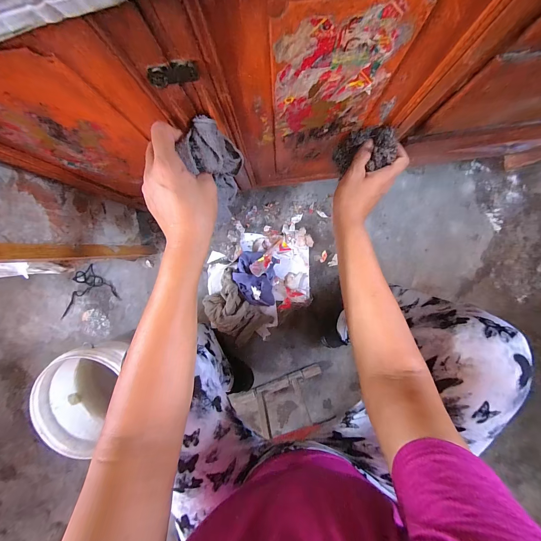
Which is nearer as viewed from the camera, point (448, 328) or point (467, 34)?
point (467, 34)

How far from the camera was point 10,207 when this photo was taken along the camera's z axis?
405 mm

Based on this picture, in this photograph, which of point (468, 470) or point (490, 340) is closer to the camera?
point (468, 470)

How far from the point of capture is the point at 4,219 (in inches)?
15.43

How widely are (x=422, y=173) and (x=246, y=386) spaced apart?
80.9 centimetres

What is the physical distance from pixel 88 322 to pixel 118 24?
0.89 metres

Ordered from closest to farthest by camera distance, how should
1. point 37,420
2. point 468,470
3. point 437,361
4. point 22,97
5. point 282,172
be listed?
1. point 468,470
2. point 22,97
3. point 437,361
4. point 282,172
5. point 37,420

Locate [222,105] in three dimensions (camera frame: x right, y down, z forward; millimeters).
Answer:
(-52, -178, 285)

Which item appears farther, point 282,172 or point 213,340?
point 213,340

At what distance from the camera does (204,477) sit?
1.207ft

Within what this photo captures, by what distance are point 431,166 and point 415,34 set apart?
0.67m

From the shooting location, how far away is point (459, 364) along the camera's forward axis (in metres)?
0.34

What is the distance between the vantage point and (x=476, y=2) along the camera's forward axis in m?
0.20

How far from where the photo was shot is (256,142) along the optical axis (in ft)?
1.27

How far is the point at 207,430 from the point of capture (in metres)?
0.37

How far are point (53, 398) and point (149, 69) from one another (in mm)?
795

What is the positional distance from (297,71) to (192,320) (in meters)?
0.28

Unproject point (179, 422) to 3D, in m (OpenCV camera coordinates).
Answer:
(-0.106, 0.177, 0.306)

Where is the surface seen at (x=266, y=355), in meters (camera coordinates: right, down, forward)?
(-0.012, 0.267, 0.828)

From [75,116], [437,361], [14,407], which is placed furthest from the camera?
[14,407]

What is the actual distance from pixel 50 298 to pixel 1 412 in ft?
1.40

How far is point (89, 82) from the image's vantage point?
0.775ft

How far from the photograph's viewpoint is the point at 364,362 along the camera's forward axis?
0.36m
